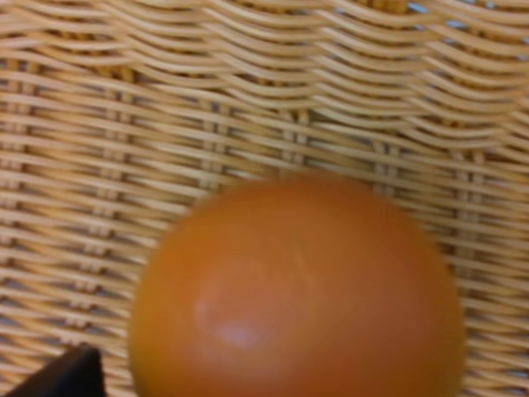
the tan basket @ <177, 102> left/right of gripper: left
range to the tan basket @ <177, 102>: 16.3 cm
